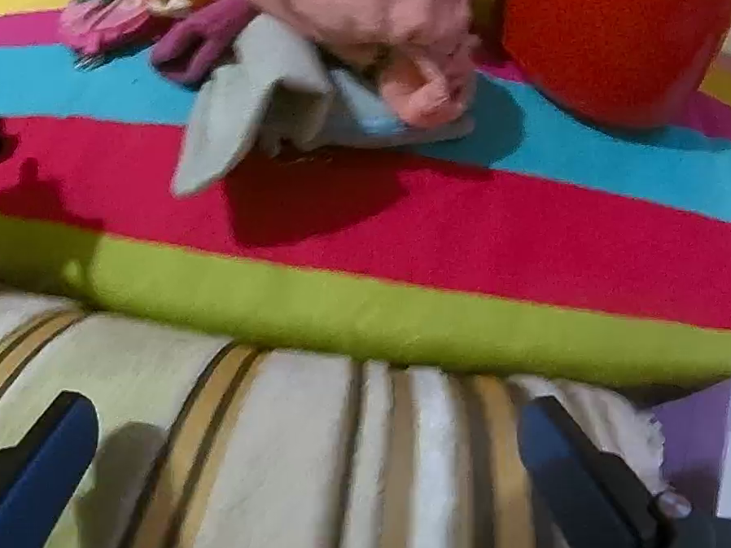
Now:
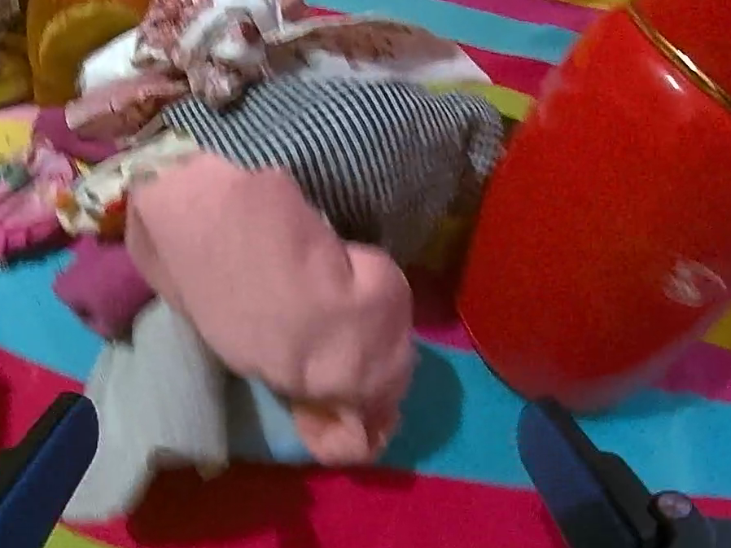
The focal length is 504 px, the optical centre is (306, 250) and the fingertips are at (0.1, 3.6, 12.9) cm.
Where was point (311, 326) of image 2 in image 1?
out of view
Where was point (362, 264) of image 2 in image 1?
out of view
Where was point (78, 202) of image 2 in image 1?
out of view
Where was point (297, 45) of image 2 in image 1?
out of view
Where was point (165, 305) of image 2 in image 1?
[264, 14]
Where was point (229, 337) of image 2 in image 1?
out of view
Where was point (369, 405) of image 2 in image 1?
[445, 57]
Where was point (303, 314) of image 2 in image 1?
out of view
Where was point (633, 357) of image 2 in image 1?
[664, 74]
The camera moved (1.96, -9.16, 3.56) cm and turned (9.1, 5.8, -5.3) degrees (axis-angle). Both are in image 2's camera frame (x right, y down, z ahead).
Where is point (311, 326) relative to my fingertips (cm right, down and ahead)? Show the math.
Same point in image 1: out of view, so can't triangulate
Depth by eye ≈ 14.3 cm
Right of the camera = (x − centre x) × depth / focal length = (311 − 306) × 14.3 / 504 = 0.1 cm
Down from the camera = (y − centre y) × depth / focal length = (326 − 250) × 14.3 / 504 = 2.2 cm
From the fingertips = (right, down, depth) − fingertips = (0.1, 2.2, 14.3) − (0.1, 3.6, 12.9) = (0.0, -1.4, 1.4) cm
Between the fingers? no
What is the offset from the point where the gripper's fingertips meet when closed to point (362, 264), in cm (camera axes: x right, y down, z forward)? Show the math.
Same point in image 1: out of view, so can't triangulate
Depth by eye ≈ 15.1 cm
Right of the camera = (x − centre x) × depth / focal length = (362 − 306) × 15.1 / 504 = 1.7 cm
Down from the camera = (y − centre y) × depth / focal length = (264 − 250) × 15.1 / 504 = 0.4 cm
From the fingertips = (right, down, depth) − fingertips = (1.7, 0.4, 15.1) − (0.1, 3.6, 12.9) = (1.6, -3.2, 2.2) cm
Between the fingers? no
